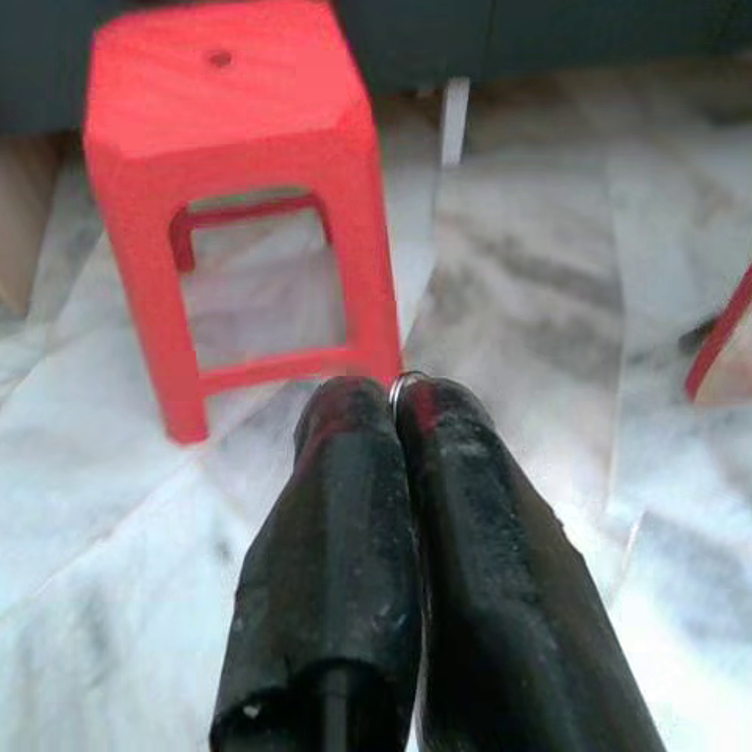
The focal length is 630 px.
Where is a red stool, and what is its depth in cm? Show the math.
Pixel: (226, 97)
Endpoints: (111, 243), (378, 163)
Span in pixels = sqrt((378 - 111)**2 + (243 - 163)**2) = 279 px
Real span ~ 27.3 cm
Depth = focal length * real span / span in pixels = 630 * 27.3 / 279 = 61.6 cm
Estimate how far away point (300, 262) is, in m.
1.038
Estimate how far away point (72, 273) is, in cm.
106.2
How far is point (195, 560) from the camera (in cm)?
77.0
